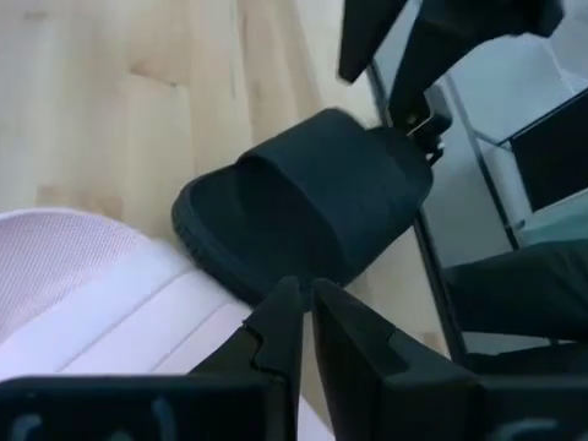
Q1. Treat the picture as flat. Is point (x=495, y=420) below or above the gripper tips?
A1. below

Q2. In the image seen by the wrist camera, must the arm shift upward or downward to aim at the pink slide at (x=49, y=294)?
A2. down

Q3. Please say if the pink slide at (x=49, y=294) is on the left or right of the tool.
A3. left

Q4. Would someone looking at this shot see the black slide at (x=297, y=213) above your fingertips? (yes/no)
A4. yes

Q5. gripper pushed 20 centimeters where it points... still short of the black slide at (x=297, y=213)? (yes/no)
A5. no

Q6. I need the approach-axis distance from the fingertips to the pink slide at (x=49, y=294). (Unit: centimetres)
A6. 5.0 centimeters

